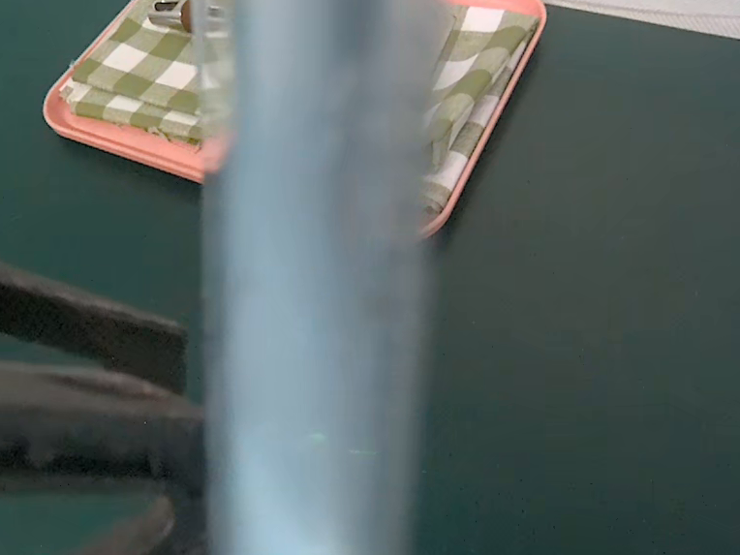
The depth of the spot at (482,388) is 12.9 in.
The distance from the camera to the spot at (727,53) is 17.7 in.
The spot at (691,94) lies at roughly 17.1 in from the camera.
The distance between the lens and the spot at (736,540) is 11.2 in.
Looking at the spot at (726,349) and the spot at (182,49), the camera sits closer to the spot at (726,349).
